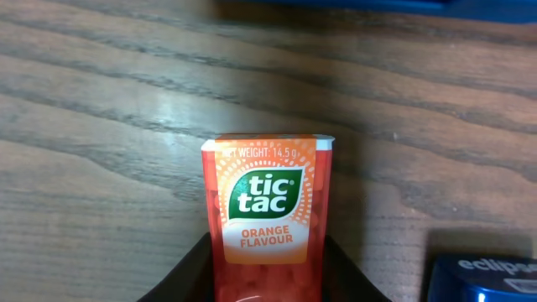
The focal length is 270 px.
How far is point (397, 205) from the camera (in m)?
0.098
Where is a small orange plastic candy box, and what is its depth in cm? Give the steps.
Location: (267, 170)
Edges: (209, 218), (325, 218)
Size in pixels = 325 − 209 = 116 px
True size ≈ 3.3 cm
Distance from the camera = focal length × true size ÷ size in pixels = 270 × 3.3 ÷ 116 = 7.7 cm
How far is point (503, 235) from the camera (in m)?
0.100
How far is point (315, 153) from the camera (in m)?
0.074
